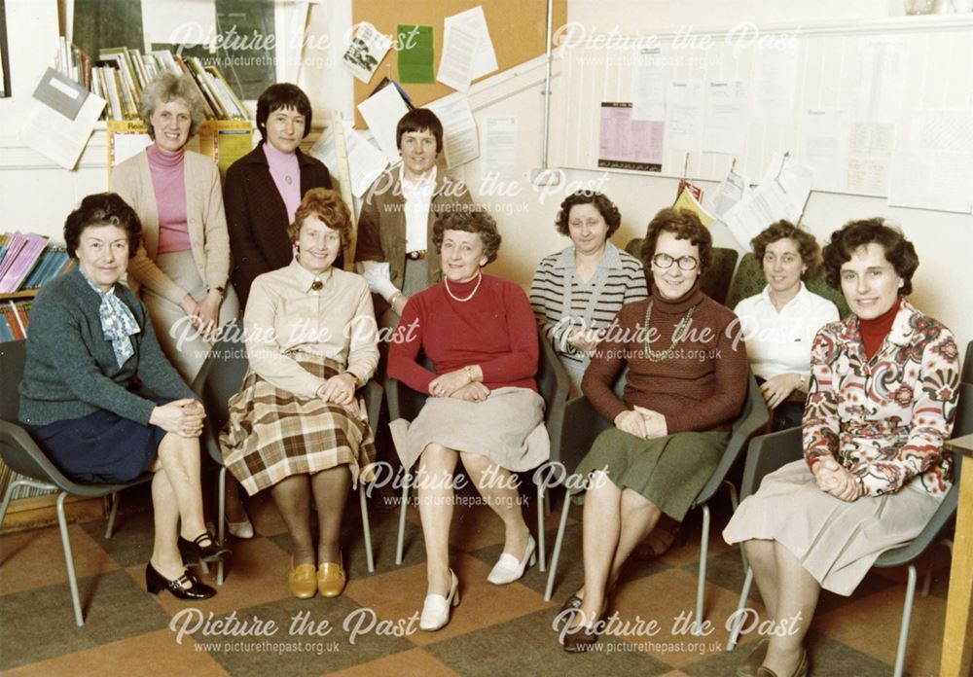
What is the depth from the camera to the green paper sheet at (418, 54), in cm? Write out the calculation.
Opposite edges: (415, 24), (415, 84)
Physical span parallel to the image plane ≈ 26.6 cm
Span in pixels = 84 - 24 = 60 px
Focal length ≈ 990 px
Depth = focal length * physical span / span in pixels = 990 * 26.6 / 60 = 438.9 cm
